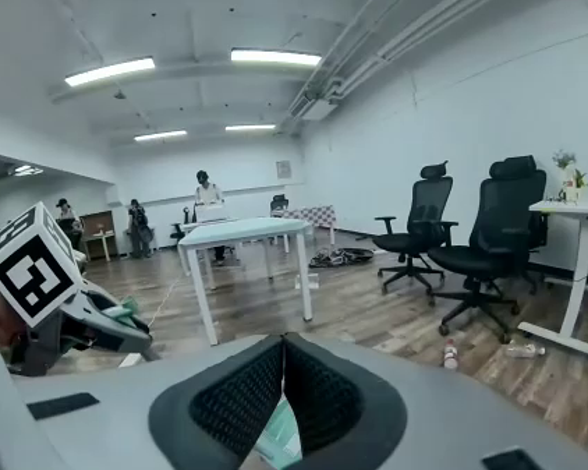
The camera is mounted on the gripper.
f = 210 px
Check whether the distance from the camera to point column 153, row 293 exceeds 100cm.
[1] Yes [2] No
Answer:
[1]
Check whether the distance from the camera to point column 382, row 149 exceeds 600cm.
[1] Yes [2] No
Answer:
[2]
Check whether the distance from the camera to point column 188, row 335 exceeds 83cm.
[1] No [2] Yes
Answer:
[2]
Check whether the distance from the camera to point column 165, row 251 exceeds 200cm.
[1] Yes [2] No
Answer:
[1]
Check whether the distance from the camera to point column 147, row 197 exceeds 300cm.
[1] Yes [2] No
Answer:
[1]
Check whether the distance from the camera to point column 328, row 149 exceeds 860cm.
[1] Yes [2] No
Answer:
[2]
